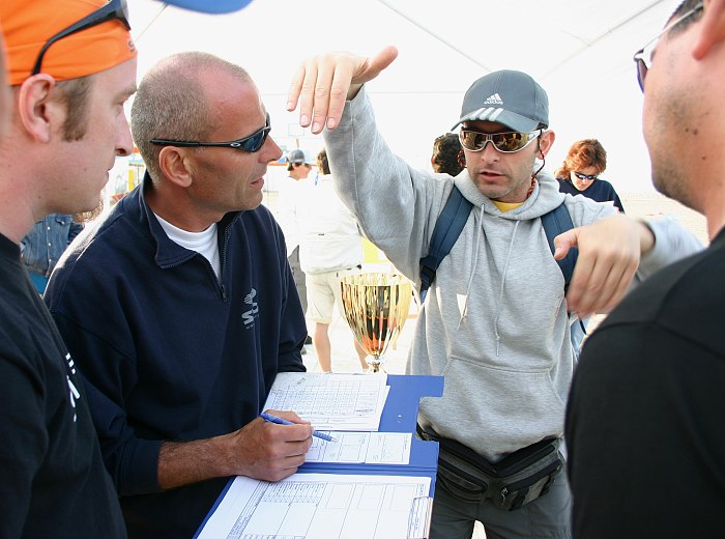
Along its longest axis, the sunglasses on face at 235,144 measures 0.20 metres.
From the viewpoint of this photo, the sunglasses on face at 235,144 is 1.57 metres away.
Of the two, the white paper form at 322,509 and the gray baseball cap at 506,102, the farther is the gray baseball cap.
In this image, the depth of the blue pen at 286,422 is roughly 1.41 metres.
End to end, the white paper form at 322,509 spans about 0.31 metres.
